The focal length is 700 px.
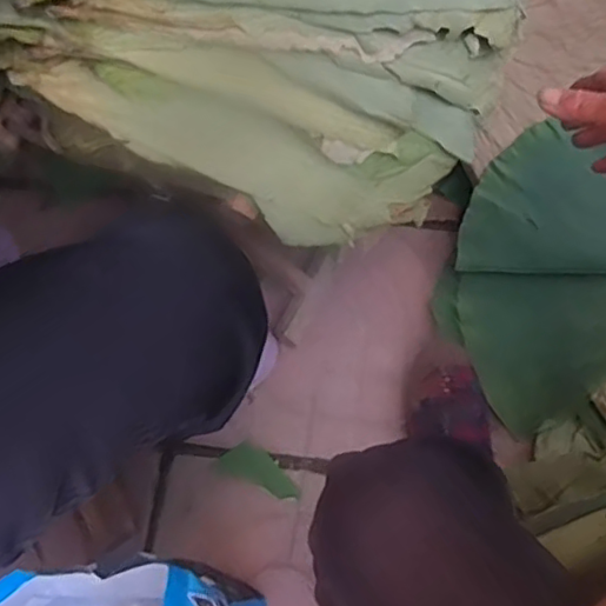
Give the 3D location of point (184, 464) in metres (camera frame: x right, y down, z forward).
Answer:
(-0.131, 0.181, 0.813)

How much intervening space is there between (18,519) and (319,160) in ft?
1.069

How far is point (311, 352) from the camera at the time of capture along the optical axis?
0.829m

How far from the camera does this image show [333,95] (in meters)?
0.527

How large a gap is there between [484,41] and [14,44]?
343mm

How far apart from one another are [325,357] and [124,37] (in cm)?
43.5

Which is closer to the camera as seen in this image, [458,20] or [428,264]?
[458,20]

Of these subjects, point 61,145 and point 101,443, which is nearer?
point 101,443

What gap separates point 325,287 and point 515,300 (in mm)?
223

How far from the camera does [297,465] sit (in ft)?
2.619

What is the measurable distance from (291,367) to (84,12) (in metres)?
0.456

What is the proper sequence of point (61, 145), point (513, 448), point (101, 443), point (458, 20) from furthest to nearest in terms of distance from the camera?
1. point (513, 448)
2. point (61, 145)
3. point (458, 20)
4. point (101, 443)

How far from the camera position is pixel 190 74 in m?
0.513

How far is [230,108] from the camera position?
52.9 cm

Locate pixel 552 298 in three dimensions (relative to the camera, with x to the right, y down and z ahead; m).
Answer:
(0.279, -0.005, 0.760)

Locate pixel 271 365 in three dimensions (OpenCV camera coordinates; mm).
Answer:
(-35, 72, 827)

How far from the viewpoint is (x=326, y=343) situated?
82.7cm

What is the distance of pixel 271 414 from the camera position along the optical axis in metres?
0.820

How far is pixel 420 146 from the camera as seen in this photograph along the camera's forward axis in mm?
566

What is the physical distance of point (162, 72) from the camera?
511 mm

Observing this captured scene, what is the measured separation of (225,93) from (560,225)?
43.0 centimetres

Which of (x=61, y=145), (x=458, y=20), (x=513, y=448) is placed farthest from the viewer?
(x=513, y=448)

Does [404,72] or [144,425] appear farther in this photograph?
[404,72]
